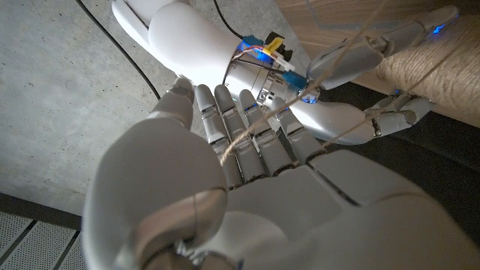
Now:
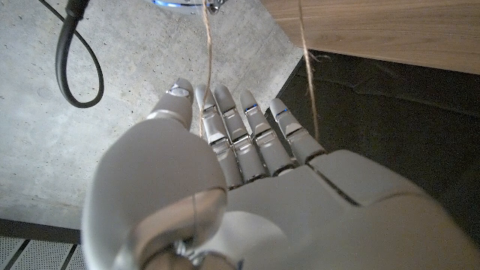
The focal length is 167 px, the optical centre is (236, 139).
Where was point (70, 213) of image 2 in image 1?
[77, 200]
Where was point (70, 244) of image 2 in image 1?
[74, 230]
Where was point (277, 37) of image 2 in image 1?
[299, 58]
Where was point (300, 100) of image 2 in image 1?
hidden
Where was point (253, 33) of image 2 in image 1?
hidden
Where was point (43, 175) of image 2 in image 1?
[58, 161]
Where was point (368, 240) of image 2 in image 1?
on the gripper
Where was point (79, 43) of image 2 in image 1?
[111, 43]
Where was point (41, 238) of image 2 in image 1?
[47, 221]
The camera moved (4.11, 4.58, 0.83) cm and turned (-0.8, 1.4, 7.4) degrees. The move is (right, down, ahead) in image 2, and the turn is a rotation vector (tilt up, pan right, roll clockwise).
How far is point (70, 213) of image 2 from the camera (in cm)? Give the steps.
Match in image 1: (77, 200)
Lens distortion: small, but non-square pixels can throw off triangulation
Depth by eye ≈ 97.2 cm
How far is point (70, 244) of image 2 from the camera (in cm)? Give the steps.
Match in image 1: (74, 230)
Lens distortion: small, but non-square pixels can throw off triangulation
Depth by eye ≈ 97.3 cm
